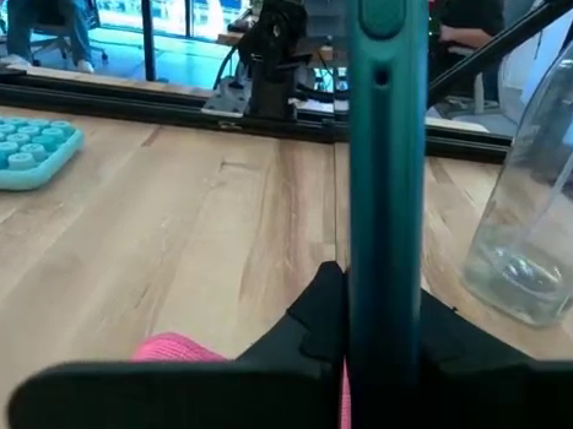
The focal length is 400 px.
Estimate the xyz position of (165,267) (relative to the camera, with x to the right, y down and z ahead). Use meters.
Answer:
(-0.082, 0.036, 0.277)

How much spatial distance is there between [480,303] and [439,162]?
26.6 centimetres

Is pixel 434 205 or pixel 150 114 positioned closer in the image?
pixel 434 205

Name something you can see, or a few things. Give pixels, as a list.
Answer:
- clear plastic spray bottle (555, 175)

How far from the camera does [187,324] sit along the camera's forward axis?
0.778 feet

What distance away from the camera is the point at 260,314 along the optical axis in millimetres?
248

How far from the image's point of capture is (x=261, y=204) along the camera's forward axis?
362 millimetres

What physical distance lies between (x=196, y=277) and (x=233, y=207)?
0.312 feet

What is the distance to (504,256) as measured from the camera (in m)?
0.260

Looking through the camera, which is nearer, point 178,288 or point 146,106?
point 178,288

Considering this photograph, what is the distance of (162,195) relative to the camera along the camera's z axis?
1.173ft

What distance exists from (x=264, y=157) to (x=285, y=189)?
0.245 feet

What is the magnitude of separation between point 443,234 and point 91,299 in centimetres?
27.8

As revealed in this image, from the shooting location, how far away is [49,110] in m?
0.495

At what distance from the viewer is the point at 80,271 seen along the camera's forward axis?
0.878 ft

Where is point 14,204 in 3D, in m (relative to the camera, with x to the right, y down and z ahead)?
(-0.209, -0.008, 0.324)

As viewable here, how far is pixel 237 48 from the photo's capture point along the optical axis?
483 mm

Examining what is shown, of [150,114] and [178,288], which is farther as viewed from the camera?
[150,114]
